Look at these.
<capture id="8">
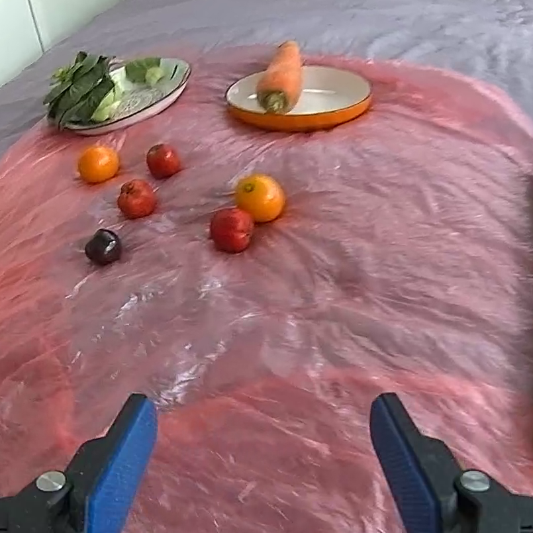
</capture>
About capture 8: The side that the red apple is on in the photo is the left.
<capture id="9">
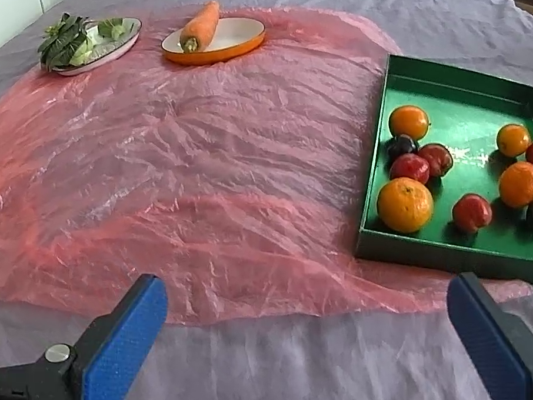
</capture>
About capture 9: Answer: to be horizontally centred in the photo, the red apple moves left.
